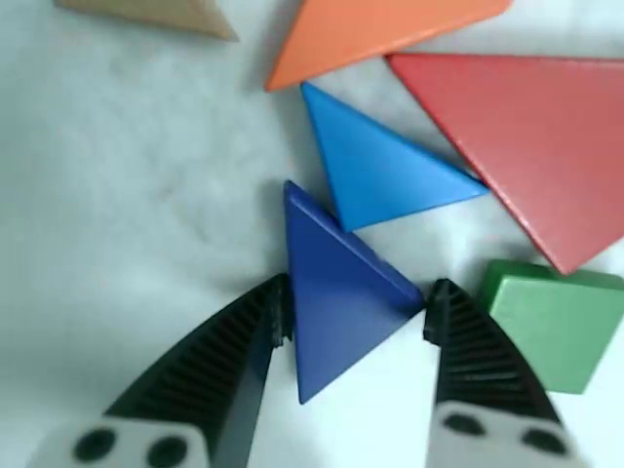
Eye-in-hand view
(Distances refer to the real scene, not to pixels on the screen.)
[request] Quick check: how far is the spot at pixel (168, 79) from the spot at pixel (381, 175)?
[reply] approx. 50mm
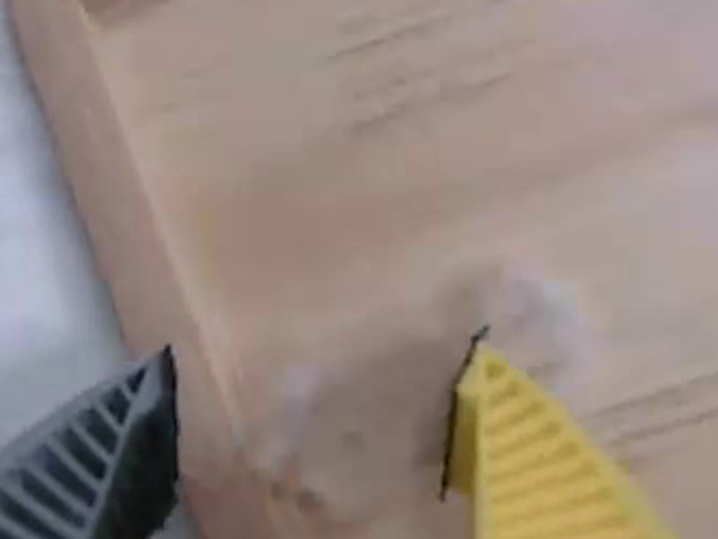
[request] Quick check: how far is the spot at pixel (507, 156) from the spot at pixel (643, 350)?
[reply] approx. 32mm
